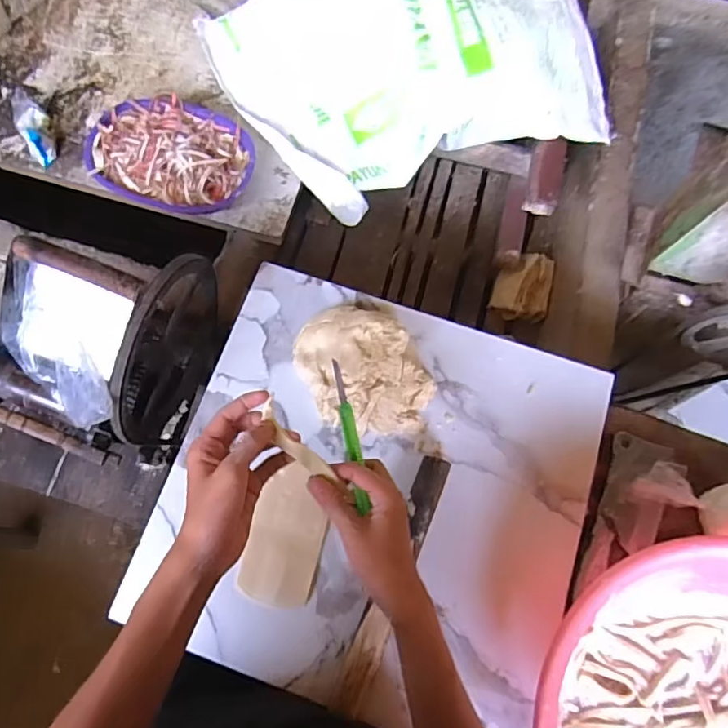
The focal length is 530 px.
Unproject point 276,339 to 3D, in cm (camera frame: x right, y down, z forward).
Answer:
(-12.1, -3.1, 70.0)

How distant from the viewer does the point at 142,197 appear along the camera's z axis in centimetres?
93.4

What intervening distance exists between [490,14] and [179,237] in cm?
71.5

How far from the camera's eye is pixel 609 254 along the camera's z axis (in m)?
1.056

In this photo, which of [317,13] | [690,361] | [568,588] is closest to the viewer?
[568,588]

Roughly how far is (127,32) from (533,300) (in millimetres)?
1039

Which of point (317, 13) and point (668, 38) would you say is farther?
point (668, 38)

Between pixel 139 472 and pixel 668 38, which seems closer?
pixel 139 472

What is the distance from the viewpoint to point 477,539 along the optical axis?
645 mm

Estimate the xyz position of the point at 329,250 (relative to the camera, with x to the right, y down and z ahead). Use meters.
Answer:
(-0.085, -0.253, 1.201)

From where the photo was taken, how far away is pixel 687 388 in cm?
127.7

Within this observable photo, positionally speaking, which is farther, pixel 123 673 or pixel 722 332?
pixel 722 332

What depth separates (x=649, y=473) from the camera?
2.251ft

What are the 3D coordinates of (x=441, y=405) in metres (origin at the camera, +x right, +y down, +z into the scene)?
(0.097, 0.056, 0.698)

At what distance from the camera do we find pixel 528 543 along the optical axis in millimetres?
655

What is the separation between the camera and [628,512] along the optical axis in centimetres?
68.9

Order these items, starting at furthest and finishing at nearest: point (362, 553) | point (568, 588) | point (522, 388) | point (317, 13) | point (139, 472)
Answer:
point (317, 13), point (139, 472), point (522, 388), point (568, 588), point (362, 553)

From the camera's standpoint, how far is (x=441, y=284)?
1.219 m

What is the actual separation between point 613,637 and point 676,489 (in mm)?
196

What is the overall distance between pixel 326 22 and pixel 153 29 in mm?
441

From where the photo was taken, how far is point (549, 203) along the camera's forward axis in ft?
3.270

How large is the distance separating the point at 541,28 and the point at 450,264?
17.53 inches

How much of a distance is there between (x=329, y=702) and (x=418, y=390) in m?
0.372
